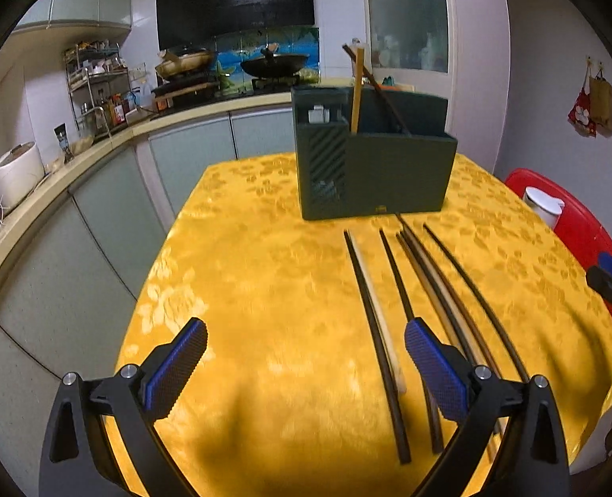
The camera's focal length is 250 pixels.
[request] Is the separation between the spot at (438, 108) and the camera under 30 inches?
[reply] yep
[request] With the spot at (326, 167) as zero, what's the depth of the spot at (244, 88)?
[reply] 36.2 inches
[request] Camera distance of the spot at (465, 268)?
[reply] 9.4 inches
[request] In this image, is the spot at (212, 422) over 10 inches away from the camera?
[reply] nope
[request] So how far away from us is the spot at (304, 302) in this picture?
[reply] 8.7 inches
[request] What's the distance from my viewpoint to the spot at (279, 97)?
[reply] 31.5 inches
[request] The spot at (304, 302) is how far from the spot at (212, 422)?
[reply] 5.3 inches
